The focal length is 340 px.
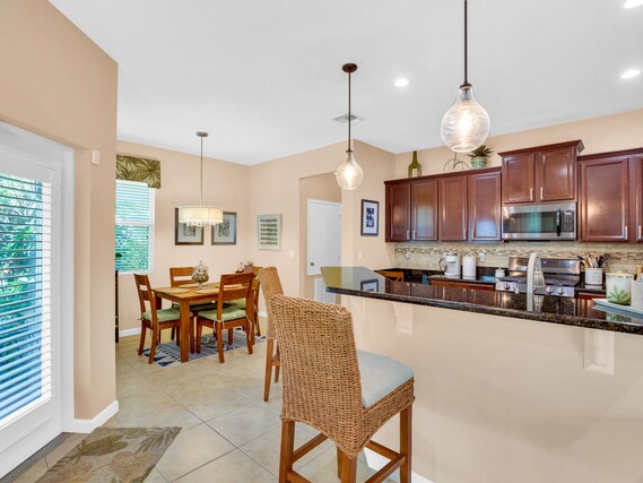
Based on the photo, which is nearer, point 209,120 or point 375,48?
point 375,48

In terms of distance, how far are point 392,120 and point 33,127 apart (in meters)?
3.22

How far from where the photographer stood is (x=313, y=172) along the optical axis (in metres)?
5.11

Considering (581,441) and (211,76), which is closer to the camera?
(581,441)

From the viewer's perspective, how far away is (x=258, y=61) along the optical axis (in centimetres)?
267

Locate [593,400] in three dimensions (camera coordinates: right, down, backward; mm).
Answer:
(1054, 616, -1316)

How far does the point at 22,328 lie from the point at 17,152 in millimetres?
1037

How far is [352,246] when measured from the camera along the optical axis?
4672 millimetres

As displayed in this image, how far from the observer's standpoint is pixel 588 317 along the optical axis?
1.16m

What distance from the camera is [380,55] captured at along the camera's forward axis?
8.44ft

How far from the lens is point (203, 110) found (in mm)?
3649

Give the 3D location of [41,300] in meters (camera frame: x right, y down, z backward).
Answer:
(-1.79, 0.37, -2.20)

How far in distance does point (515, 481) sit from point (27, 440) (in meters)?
2.71

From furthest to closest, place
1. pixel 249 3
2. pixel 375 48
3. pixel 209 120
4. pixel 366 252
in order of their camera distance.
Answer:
pixel 366 252 > pixel 209 120 > pixel 375 48 > pixel 249 3

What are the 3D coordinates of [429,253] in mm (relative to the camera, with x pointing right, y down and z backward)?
(1637, 186, -5146)

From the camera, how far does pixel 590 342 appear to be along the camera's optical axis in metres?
1.32

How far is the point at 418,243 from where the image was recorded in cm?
525

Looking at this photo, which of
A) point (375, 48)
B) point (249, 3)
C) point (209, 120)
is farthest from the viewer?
point (209, 120)

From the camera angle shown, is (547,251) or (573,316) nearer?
(573,316)

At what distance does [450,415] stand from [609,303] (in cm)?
88

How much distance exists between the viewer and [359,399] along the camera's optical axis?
4.19ft

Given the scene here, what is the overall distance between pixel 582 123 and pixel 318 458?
4319mm

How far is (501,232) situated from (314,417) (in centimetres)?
363
